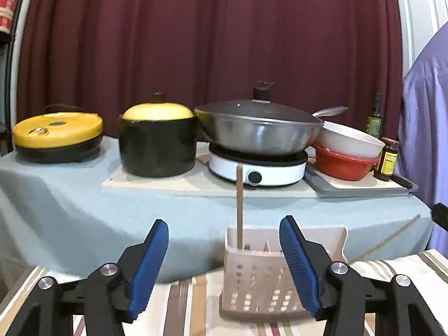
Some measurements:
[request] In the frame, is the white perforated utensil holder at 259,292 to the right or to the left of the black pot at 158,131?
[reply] right
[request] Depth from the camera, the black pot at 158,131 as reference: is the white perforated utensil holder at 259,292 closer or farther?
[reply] closer
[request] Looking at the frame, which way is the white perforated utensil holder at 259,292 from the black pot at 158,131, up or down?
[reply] down
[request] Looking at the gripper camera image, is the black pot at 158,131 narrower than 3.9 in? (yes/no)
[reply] no
